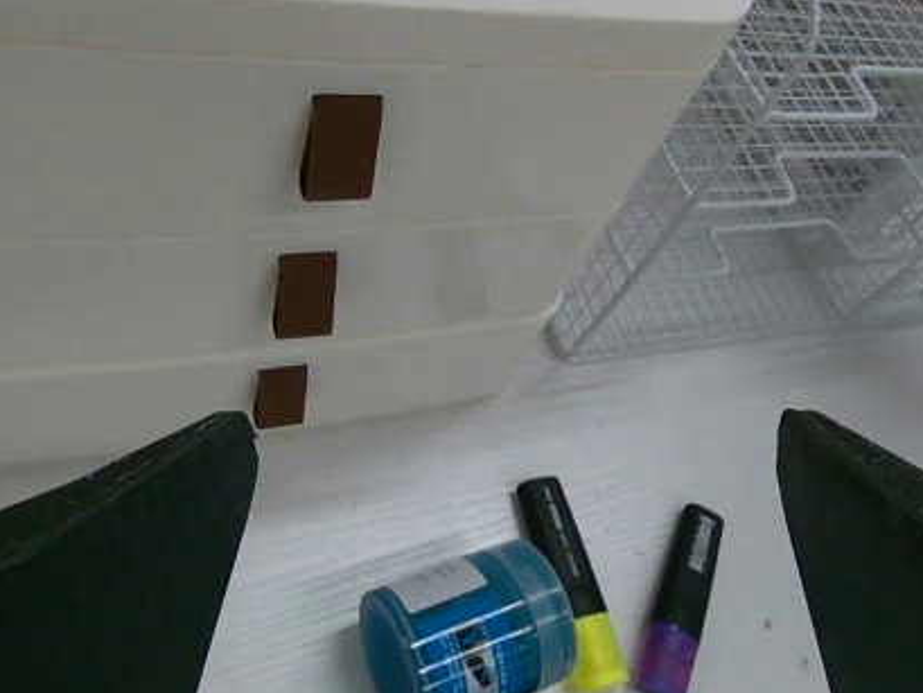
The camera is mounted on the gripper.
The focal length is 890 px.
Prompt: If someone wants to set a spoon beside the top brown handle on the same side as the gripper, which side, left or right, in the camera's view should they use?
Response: Right

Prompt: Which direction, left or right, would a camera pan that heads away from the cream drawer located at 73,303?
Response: Right

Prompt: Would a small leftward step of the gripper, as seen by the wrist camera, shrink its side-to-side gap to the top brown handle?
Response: Yes

